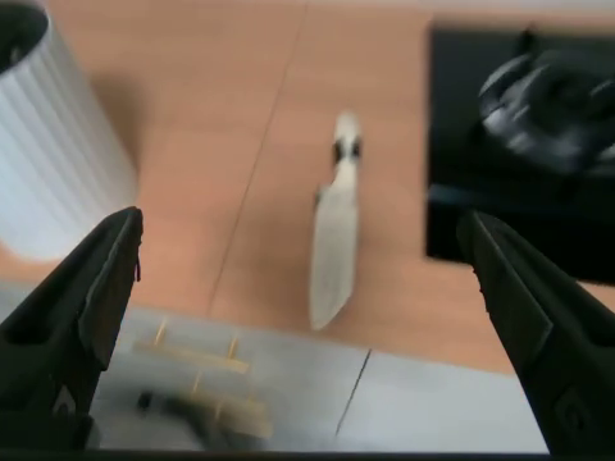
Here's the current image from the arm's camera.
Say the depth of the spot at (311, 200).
46.6 cm
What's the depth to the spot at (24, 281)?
39.7 cm
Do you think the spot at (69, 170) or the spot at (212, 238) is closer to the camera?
the spot at (69, 170)
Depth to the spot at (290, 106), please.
54.4 cm
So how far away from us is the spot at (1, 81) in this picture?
26.4 cm
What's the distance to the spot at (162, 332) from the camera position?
42.4 cm
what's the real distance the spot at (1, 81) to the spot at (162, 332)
26.7 cm
